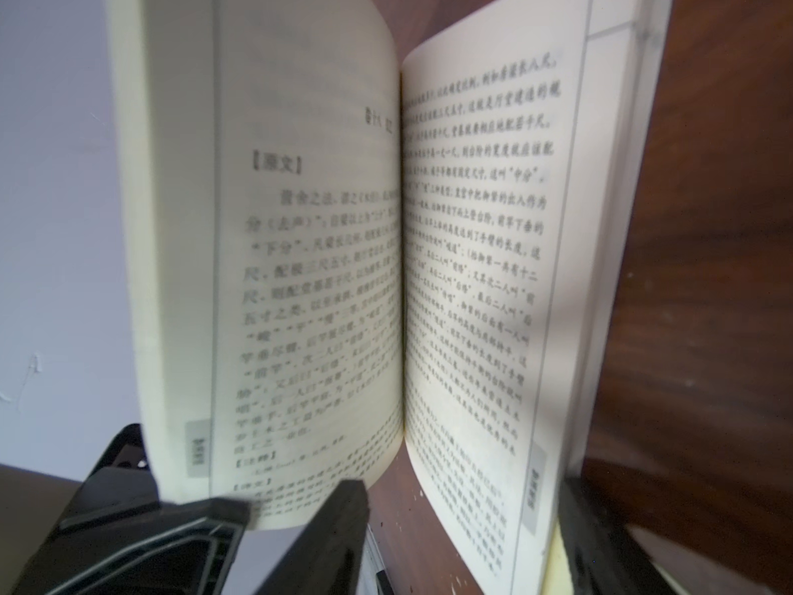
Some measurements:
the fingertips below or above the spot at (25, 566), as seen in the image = above
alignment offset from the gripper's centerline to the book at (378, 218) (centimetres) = left by 3, up by 5
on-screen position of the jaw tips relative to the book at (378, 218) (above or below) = below
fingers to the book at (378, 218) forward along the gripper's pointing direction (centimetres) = 7
